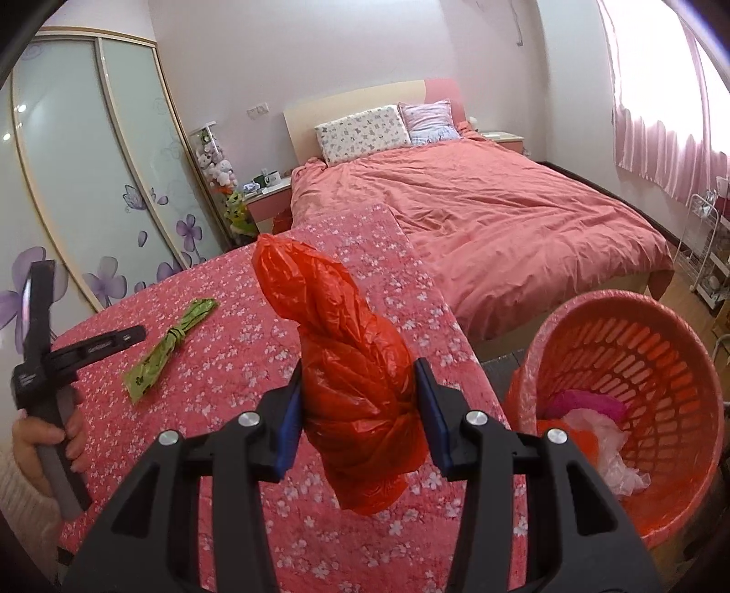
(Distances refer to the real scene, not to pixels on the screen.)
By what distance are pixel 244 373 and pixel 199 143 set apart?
7.607 ft

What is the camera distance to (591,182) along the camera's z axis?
1840 mm

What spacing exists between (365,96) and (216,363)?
227.8 centimetres

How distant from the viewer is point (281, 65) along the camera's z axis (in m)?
1.589

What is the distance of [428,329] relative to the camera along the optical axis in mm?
253

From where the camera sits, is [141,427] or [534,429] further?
[141,427]

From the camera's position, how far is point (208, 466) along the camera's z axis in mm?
62

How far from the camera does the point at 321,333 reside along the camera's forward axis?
106mm

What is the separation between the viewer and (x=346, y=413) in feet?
0.310

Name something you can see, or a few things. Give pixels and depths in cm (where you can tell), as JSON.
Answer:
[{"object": "crumpled red plastic bag", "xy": [347, 365], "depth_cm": 10.1}, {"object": "nightstand", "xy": [269, 201], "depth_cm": 195.6}, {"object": "white rack", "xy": [712, 247]}, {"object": "red plastic basket", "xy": [675, 347]}, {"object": "green bag", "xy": [169, 347], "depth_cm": 29.8}, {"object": "salmon duvet", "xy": [502, 215], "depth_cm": 87.3}]

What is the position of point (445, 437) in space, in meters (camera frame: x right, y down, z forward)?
(0.024, 0.041, 0.073)

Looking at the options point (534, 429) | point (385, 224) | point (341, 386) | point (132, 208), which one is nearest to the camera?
point (341, 386)

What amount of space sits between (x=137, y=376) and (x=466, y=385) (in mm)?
381

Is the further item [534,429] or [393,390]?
[534,429]

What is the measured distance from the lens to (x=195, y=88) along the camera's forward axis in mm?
1514

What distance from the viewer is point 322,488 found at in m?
0.163

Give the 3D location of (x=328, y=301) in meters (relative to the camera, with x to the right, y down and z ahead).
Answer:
(-0.013, 0.001, 0.105)

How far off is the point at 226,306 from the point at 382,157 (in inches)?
70.00
